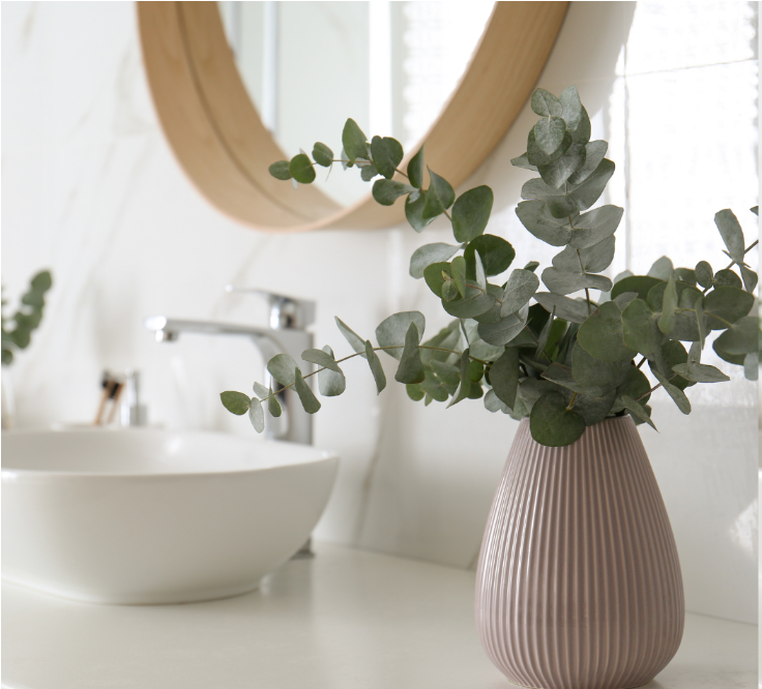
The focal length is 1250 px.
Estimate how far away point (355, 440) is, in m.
1.382
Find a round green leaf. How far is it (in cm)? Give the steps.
Position in the image: (605, 334)
Opposite edges: (597, 307), (613, 360)
Span in pixels = √((613 - 597)² + (360 - 307)²) = 55 px
Real span ≈ 3.5 cm
Distance = focal length × real span / span in pixels = 1250 × 3.5 / 55 = 79.5 cm
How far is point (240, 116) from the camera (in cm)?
150.1
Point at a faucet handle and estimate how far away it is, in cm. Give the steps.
Position in the image: (283, 308)
Opposite edges: (228, 285), (314, 322)
Span in pixels = √((314 - 228)² + (322 - 285)²) = 94 px
Real span ≈ 10.1 cm
Distance = focal length × real span / span in pixels = 1250 × 10.1 / 94 = 134.3 cm
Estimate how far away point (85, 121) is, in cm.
181.9
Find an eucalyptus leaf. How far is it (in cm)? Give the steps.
Position in the image: (574, 281)
Opposite edges: (543, 279), (610, 283)
Span in pixels = √((610 - 543)² + (283 - 279)²) = 67 px
Real span ≈ 4.5 cm
Distance = focal length × real span / span in pixels = 1250 × 4.5 / 67 = 84.0 cm
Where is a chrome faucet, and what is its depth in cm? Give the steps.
Position in the image: (268, 347)
Opposite edges: (154, 316), (312, 425)
Span in pixels = √((312 - 154)² + (425 - 316)²) = 192 px
Real span ≈ 20.7 cm
Distance = focal length × real span / span in pixels = 1250 × 20.7 / 192 = 134.8 cm
